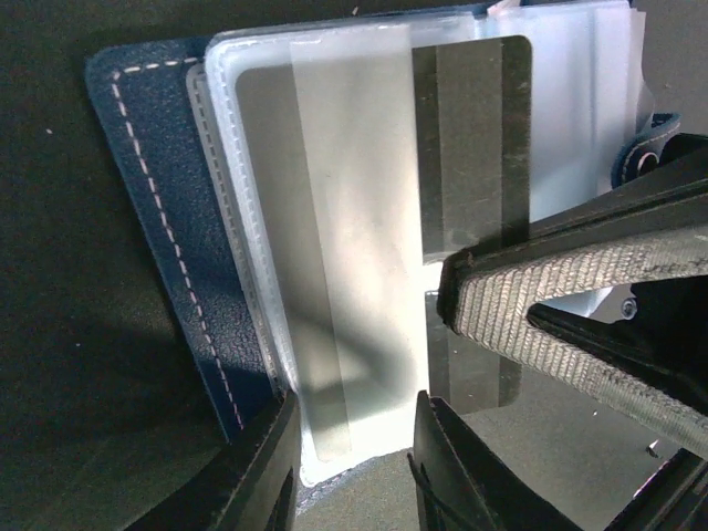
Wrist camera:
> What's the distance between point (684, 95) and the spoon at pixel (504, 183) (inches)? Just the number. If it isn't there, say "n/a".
n/a
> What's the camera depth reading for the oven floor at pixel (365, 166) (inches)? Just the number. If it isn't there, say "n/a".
n/a
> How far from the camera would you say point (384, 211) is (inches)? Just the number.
3
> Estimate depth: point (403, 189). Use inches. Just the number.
3
